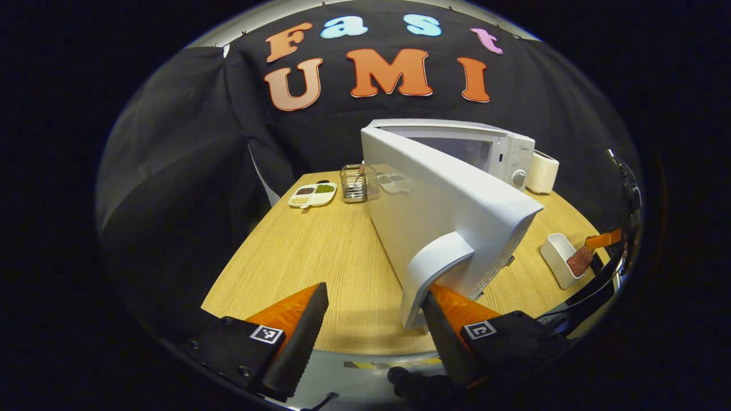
Find the distance between the surface at (437,308) and the camera. In cm, please. Just the number. 9.4
Need depth of the white microwave located at (505,153) from the camera. In cm, please. Just the number. 30.7
What is the distance between the white microwave located at (505,153) and the surface at (257,181), measured point to point? In cm, please. Just the number. 111.7
Which has the larger distance to the camera, the surface at (468,104) or the surface at (469,196)? surface at (468,104)
